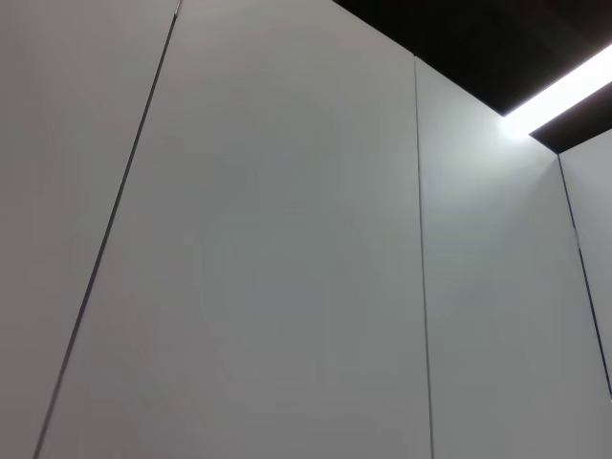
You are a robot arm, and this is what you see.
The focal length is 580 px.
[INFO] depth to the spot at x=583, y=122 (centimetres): 232.4
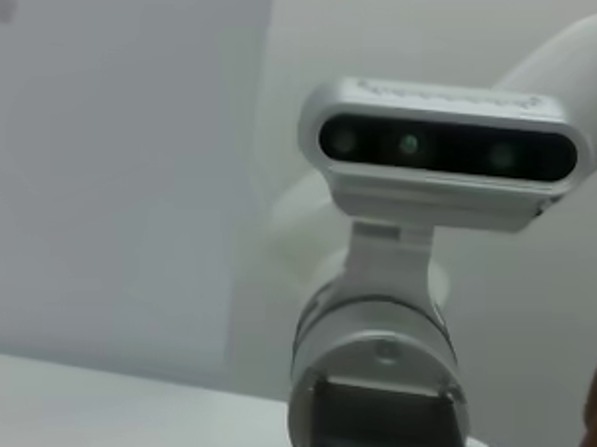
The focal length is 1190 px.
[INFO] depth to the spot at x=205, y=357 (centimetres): 92.8
